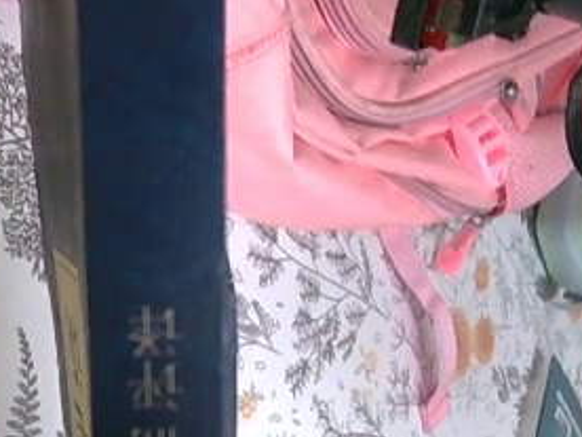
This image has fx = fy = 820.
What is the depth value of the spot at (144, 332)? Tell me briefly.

The spot at (144, 332) appears at a camera distance of 1.9 in.

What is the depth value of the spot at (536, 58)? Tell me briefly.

The spot at (536, 58) appears at a camera distance of 15.6 in.

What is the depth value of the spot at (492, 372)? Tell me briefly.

The spot at (492, 372) appears at a camera distance of 20.2 in.

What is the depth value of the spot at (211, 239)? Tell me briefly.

The spot at (211, 239) appears at a camera distance of 1.9 in.

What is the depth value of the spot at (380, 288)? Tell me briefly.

The spot at (380, 288) appears at a camera distance of 15.9 in.

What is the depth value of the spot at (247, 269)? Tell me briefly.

The spot at (247, 269) appears at a camera distance of 12.5 in.

